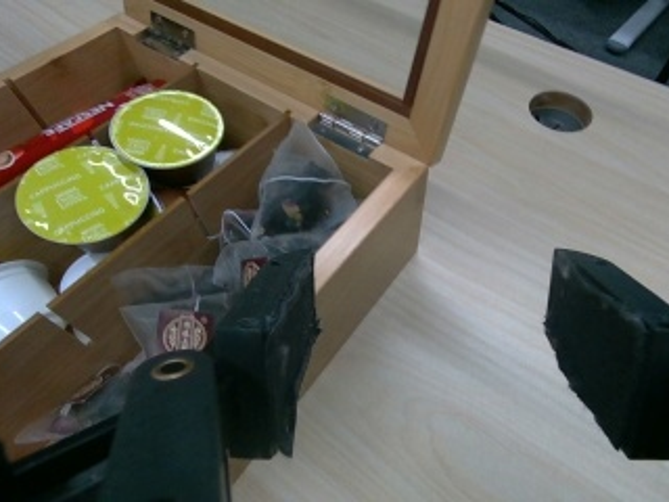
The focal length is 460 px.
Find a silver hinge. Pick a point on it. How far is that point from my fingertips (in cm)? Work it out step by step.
Where the fingertips would meet: at (428, 277), depth ≈ 11.2 cm
Silver hinge: at (341, 124), depth ≈ 23.3 cm
Forward = object depth − fingertip depth = 23.3 − 11.2 = 12.1 cm
Right of the fingertips ≈ -3.5 cm
Down from the fingertips ≈ -7.1 cm
Total distance = √(forward² + right² + down²) = √(12.1² + (-3.5)² + (-7.1)²) = 14.5 cm
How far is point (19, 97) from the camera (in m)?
0.251
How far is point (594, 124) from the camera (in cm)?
35.2
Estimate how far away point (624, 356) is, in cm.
7.3
